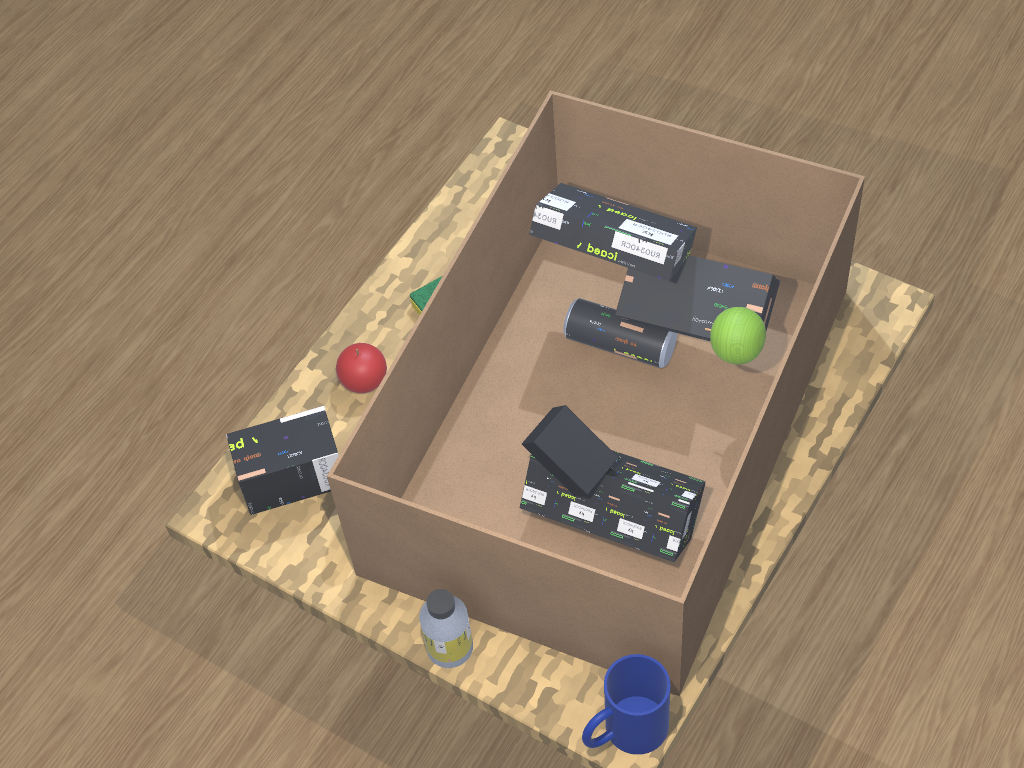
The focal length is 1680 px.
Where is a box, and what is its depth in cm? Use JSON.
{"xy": [570, 450], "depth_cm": 186.0}
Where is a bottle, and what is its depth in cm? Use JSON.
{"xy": [446, 629], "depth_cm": 180.6}
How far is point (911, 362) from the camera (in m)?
3.21
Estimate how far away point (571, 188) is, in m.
2.02
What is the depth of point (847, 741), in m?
2.78
